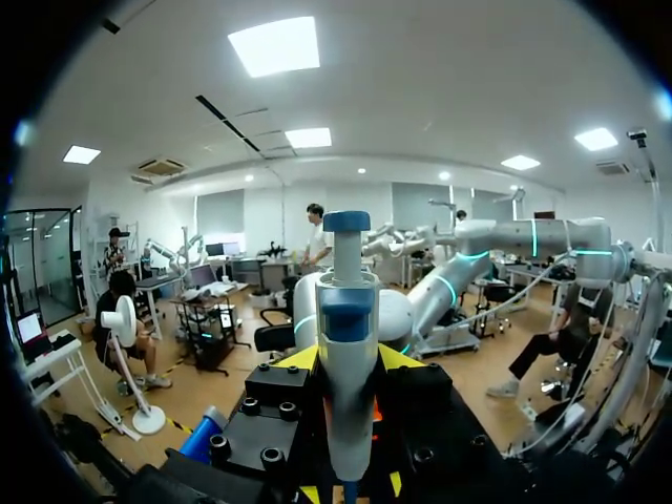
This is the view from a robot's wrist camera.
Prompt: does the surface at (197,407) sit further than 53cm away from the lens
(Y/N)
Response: Y

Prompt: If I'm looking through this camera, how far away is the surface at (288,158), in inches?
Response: Around 135.1in.

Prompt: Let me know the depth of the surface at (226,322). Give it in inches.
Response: Maybe 97.5in.

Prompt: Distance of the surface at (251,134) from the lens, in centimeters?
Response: Roughly 239.6cm from the viewpoint.

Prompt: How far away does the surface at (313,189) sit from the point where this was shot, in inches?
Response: Maybe 194.2in.

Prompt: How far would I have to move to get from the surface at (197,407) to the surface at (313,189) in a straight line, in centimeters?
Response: Close to 472.6cm.

